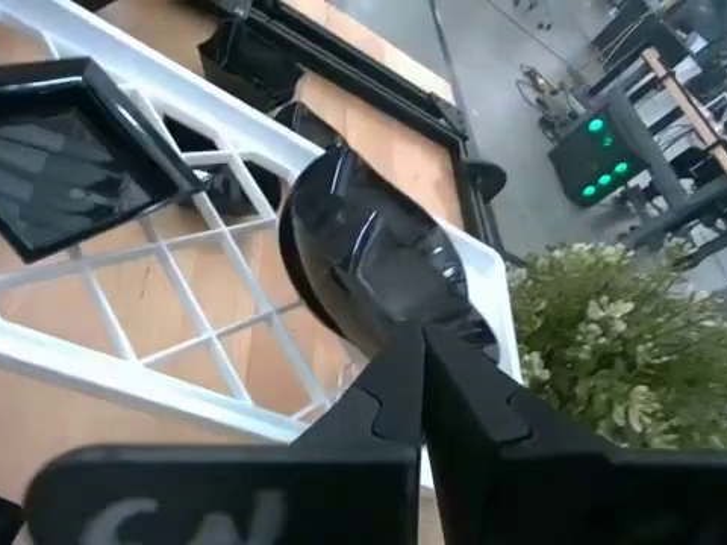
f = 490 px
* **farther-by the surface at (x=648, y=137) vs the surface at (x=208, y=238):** 291.2 cm
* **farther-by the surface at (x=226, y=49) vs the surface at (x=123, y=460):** 42.4 cm
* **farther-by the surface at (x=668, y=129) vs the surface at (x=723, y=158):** 56.5 cm
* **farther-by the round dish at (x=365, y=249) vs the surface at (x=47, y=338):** 3.4 cm
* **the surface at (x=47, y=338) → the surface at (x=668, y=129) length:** 400.7 cm
